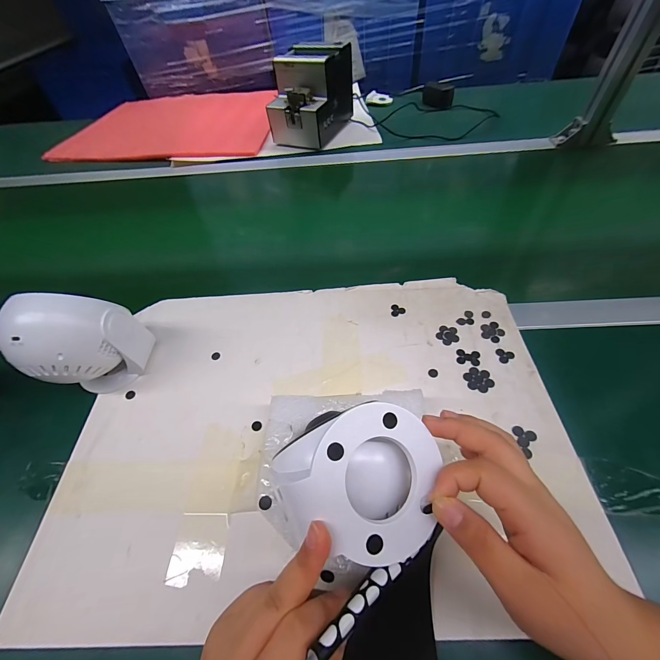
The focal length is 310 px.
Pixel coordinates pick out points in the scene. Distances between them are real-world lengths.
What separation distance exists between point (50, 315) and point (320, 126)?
611mm

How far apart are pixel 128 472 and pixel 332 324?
26.5 centimetres

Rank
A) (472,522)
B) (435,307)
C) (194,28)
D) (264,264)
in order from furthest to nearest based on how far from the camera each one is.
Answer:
(264,264)
(194,28)
(435,307)
(472,522)

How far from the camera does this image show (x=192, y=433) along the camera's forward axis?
326 millimetres

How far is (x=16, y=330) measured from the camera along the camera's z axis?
281 millimetres

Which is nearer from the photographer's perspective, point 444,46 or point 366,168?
point 444,46

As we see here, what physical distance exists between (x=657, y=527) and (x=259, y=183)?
1.30 metres

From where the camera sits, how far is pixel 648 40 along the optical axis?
1.646 ft

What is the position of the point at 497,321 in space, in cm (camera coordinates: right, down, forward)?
(20.3, -1.1, 37.7)

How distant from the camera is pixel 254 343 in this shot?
0.39 m

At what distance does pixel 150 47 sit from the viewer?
86.4 cm

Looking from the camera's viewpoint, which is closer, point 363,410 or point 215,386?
point 363,410

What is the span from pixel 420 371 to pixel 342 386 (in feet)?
0.29

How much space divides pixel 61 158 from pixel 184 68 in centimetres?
44.7

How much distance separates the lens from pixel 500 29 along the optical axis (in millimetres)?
845

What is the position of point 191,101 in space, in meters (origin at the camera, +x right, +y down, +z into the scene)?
(-0.413, -0.683, 0.927)

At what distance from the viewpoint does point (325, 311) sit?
1.334 feet

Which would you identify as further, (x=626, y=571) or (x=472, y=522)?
(x=626, y=571)

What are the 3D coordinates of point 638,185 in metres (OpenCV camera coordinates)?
(0.958, -0.448, 0.964)

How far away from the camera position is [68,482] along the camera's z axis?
308 millimetres

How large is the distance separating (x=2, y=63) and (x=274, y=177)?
1670 millimetres

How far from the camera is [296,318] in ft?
1.33

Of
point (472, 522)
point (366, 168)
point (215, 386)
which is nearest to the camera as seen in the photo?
point (472, 522)
